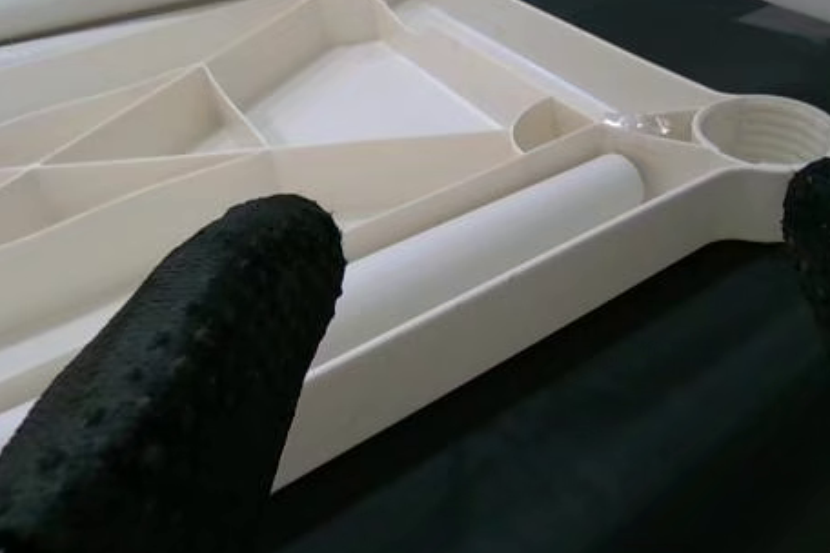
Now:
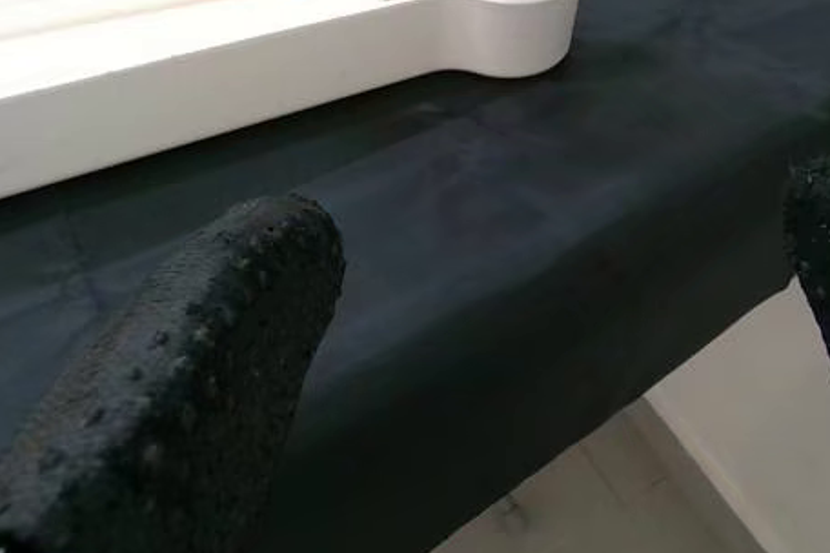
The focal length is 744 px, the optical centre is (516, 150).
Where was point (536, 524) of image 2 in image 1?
out of view
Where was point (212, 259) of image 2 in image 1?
on the gripper
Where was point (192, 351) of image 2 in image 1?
on the gripper
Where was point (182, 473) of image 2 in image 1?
on the gripper
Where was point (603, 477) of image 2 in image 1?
out of view
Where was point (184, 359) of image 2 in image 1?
on the gripper
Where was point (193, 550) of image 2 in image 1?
on the gripper
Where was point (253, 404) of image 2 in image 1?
on the gripper
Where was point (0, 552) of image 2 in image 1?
on the gripper
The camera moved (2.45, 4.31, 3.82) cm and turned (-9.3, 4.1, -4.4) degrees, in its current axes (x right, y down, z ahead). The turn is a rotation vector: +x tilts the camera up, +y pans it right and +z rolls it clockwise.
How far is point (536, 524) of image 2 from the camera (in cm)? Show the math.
Match in image 1: out of view, so can't triangulate
Depth by eye ≈ 81.7 cm
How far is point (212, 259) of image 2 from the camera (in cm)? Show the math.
Match in image 1: it moves with the camera, so can't triangulate
Depth by eye ≈ 7.4 cm
